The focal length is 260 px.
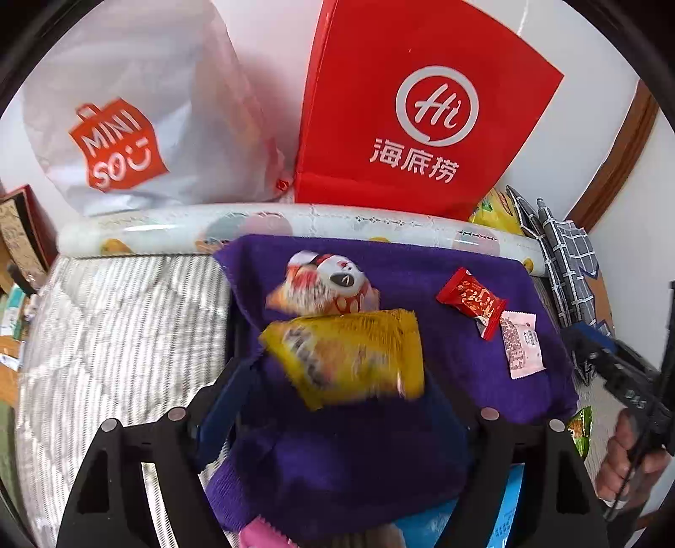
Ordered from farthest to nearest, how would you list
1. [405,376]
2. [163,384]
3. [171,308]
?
[171,308], [163,384], [405,376]

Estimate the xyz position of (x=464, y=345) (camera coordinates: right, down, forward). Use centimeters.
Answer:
(12.3, 5.0, 21.8)

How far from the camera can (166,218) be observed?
181mm

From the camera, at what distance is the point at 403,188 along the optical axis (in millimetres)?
254

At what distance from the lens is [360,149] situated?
0.217m

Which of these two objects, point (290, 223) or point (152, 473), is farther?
point (290, 223)

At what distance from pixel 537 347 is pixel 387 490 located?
0.212 m

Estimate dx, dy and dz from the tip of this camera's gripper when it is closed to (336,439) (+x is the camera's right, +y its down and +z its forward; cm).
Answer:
(0.3, 6.4, 2.4)

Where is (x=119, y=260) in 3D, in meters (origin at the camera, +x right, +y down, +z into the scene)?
(-0.211, -0.032, 0.190)

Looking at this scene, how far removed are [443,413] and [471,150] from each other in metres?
0.251

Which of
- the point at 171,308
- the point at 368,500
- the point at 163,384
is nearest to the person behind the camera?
the point at 368,500

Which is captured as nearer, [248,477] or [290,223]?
[248,477]

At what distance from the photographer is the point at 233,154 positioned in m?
0.189

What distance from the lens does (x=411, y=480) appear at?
0.468ft

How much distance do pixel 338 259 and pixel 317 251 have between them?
0.047m

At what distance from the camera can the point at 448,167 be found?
22.9cm

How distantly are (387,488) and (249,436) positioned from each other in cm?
9.9

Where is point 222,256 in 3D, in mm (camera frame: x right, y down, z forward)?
(-80, -26, 173)

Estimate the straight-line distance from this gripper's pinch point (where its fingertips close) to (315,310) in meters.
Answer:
0.032

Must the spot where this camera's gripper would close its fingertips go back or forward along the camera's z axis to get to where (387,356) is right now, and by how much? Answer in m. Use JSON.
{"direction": "back", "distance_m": 0.020}

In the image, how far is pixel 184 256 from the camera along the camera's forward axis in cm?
21.4

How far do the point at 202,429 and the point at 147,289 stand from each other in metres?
0.178

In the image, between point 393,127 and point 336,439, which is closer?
point 336,439

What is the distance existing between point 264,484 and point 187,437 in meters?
0.092

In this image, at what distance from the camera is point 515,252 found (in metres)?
0.279

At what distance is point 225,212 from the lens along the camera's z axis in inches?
7.60

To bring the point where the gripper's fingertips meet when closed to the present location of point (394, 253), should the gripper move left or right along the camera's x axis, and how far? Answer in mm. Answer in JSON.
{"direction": "right", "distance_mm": 56}
